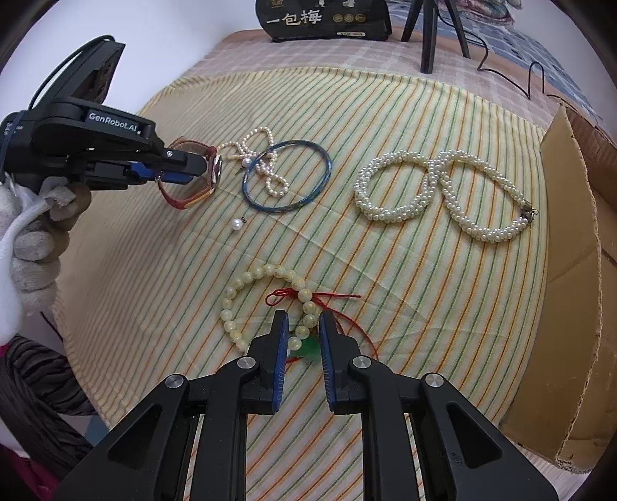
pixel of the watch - [192, 200]
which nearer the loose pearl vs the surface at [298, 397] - The surface at [298, 397]
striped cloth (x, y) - [385, 308]
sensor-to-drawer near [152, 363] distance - No drawer in this image
